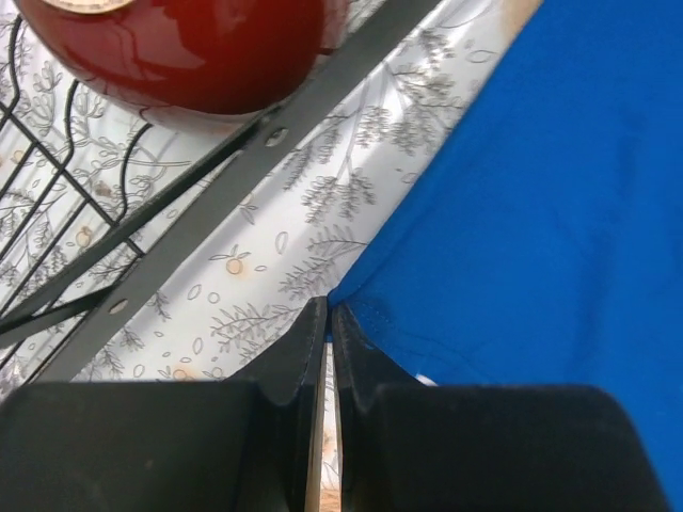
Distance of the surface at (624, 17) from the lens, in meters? 0.155 m
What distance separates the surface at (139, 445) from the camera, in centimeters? 3.1 cm
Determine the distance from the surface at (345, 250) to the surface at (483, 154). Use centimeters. 7.5 cm
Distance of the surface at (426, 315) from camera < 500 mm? Yep
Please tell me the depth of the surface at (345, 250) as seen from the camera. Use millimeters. 203 mm
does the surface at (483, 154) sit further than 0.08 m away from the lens Yep
